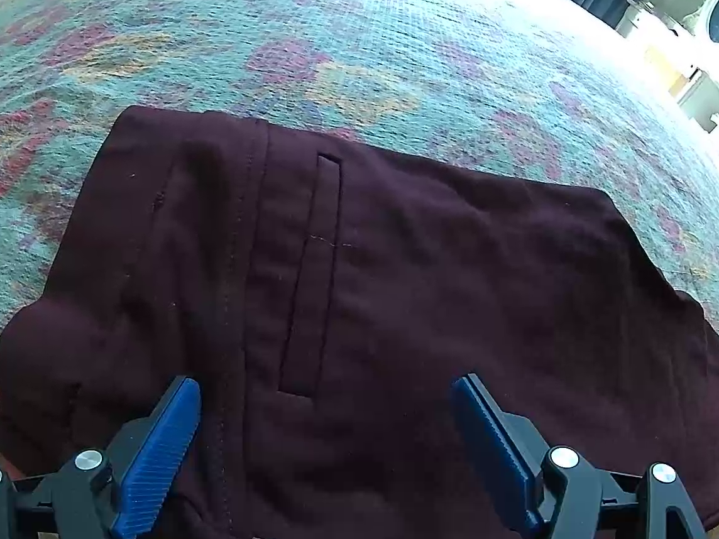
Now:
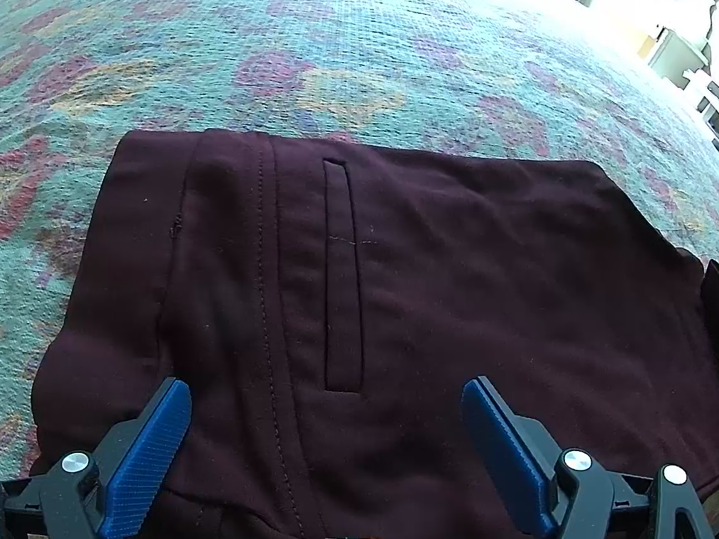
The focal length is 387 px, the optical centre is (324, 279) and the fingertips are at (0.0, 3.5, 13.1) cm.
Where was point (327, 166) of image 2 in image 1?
[321, 161]
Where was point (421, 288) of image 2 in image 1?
[398, 298]
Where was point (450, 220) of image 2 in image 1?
[442, 233]
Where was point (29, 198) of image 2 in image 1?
[27, 160]
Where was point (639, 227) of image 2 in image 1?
[642, 265]
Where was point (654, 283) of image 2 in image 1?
[650, 324]
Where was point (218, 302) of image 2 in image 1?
[184, 287]
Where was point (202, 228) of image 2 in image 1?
[183, 210]
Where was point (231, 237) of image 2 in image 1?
[209, 223]
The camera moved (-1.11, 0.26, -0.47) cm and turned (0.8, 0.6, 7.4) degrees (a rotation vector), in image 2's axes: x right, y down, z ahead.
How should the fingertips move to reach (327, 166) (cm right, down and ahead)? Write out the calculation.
In image 1: (321, 161)
Lens distortion: small
With the camera's turn undone = (321, 161) rotated by (-0.8, -0.6, -7.4) degrees = (302, 168)
Disparity in x = 302 - 327 = -25 px
Pixels from centre = 302 - 324 = -22 px
Depth = (focal length * move right - pixels from centre * move ahead) / disparity = (387 * (-1.11) - (-22) * (-0.47)) / (-25) = (-429.57 - 10.34) / (-25) = -439.91 / (-25) = 17.6 cm
Right of the camera ~ 0.1 cm
Down from the camera ~ -5.3 cm
From the fingertips = (right, down, depth) - fingertips = (0.1, -5.3, 17.6) - (0.0, 3.5, 13.1) = (0.1, -8.8, 4.5) cm
Between the fingers? no
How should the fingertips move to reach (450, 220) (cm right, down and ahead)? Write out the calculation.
In image 1: (442, 233)
Lens distortion: too large to triangulate
Depth ~ 17.2 cm
Right of the camera ~ 5.9 cm
Down from the camera ~ -2.7 cm
From the fingertips = (right, down, depth) - fingertips = (5.9, -2.7, 17.2) - (0.0, 3.5, 13.1) = (5.9, -6.2, 4.1) cm
Between the fingers? no
